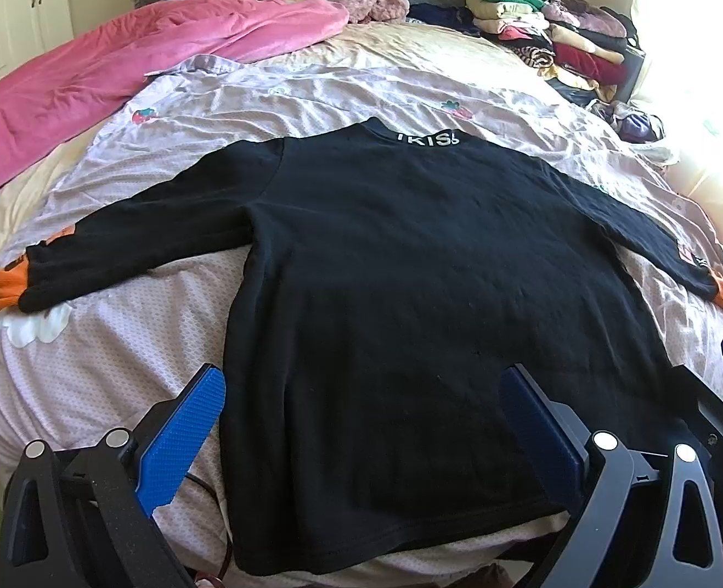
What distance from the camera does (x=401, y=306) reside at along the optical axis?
0.25 metres

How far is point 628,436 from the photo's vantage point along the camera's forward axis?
0.21 metres

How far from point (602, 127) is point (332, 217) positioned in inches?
30.21

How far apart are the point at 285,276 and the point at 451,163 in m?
0.26

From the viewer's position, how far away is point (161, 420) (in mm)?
74

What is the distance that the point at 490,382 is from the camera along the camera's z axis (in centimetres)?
22.5

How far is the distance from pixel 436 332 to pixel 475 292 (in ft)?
0.17

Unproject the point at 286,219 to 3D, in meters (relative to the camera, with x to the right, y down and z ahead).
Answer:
(-0.067, -0.066, 0.289)

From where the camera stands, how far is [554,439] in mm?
70

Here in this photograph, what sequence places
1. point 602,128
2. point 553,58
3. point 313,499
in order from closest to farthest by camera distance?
point 313,499 → point 602,128 → point 553,58

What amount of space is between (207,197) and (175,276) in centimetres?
9.7

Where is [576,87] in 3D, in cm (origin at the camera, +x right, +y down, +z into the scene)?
(116.1, -108.6, 128.1)

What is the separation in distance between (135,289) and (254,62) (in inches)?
31.13

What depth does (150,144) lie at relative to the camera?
39.3 centimetres

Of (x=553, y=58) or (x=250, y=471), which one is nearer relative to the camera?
(x=250, y=471)

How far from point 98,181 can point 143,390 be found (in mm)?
319

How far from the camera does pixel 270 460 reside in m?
0.18

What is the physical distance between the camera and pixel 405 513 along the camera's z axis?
0.610ft

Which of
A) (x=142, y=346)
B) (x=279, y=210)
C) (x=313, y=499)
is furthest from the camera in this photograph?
(x=279, y=210)

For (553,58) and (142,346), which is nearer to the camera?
(142,346)

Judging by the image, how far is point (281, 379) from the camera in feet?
0.69

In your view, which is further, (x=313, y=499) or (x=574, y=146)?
(x=574, y=146)

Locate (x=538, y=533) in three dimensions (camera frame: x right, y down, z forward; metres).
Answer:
(0.145, 0.201, 0.198)
